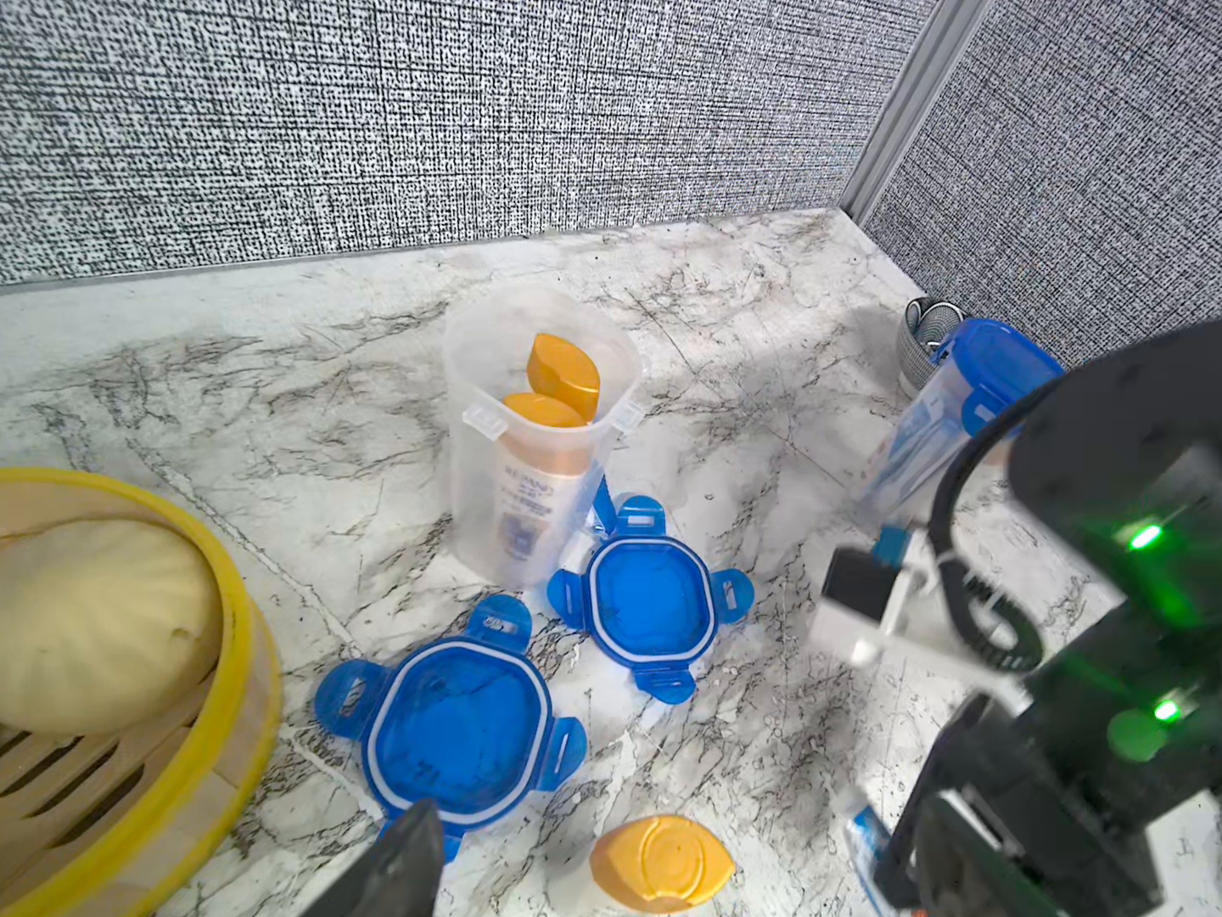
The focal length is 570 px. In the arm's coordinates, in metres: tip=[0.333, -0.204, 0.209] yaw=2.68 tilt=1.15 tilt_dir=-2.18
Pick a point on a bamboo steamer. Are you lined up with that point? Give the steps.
Bamboo steamer: pixel (86, 792)
Spot straight below the gripper: (521, 912)
Offset right in the picture ≈ -0.160 m
Offset up in the picture ≈ 0.029 m
Picture right, in the arm's axes = (cos(yaw), sin(yaw)) = (cos(2.68), sin(2.68)) = (-0.895, 0.445)
Picture up, in the arm's axes = (-sin(yaw), cos(yaw)) = (-0.445, -0.895)
Move = offset right * picture right + offset up * picture up = -0.160 * (-0.895, 0.445) + 0.029 * (-0.445, -0.895) = (0.130, -0.097) m
New position = tip + move = (0.333, -0.204) + (0.130, -0.097) = (0.463, -0.301) m
Length of the move = sqrt(0.130^2 + (-0.097)^2) = 0.162 m
Lined up (within 0.02 m)? 0.162 >= 0.02, so no
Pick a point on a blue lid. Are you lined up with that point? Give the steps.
Blue lid: pixel (454, 724)
Spot straight below the gripper: (521, 912)
Offset right in the picture ≈ -0.042 m
Offset up in the picture ≈ 0.069 m
Picture right, in the arm's axes = (cos(yaw), sin(yaw)) = (cos(2.68), sin(2.68)) = (-0.895, 0.445)
Picture up, in the arm's axes = (-sin(yaw), cos(yaw)) = (-0.445, -0.895)
Move = offset right * picture right + offset up * picture up = -0.042 * (-0.895, 0.445) + 0.069 * (-0.445, -0.895) = (0.007, -0.080) m
New position = tip + move = (0.333, -0.204) + (0.007, -0.080) = (0.340, -0.284) m
Length of the move = sqrt(0.007^2 + (-0.080)^2) = 0.080 m
Lined up (within 0.02 m)? 0.080 >= 0.02, so no
